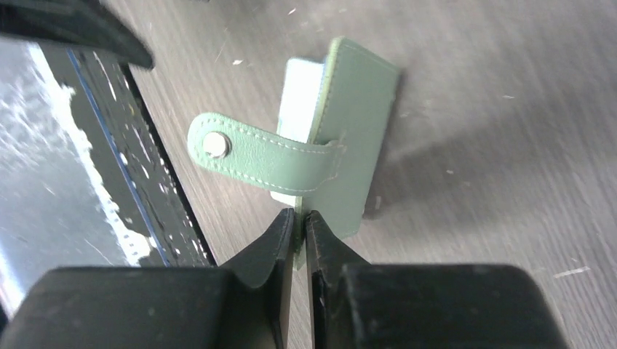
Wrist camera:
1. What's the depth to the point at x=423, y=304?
About 3.2 centimetres from the camera.
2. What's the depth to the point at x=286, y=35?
About 22.0 centimetres from the camera.
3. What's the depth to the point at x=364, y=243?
About 23.1 centimetres from the camera.
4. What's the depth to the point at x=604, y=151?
About 15.8 centimetres from the camera.
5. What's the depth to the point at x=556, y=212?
About 17.3 centimetres from the camera.
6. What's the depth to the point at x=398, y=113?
About 19.9 centimetres from the camera.
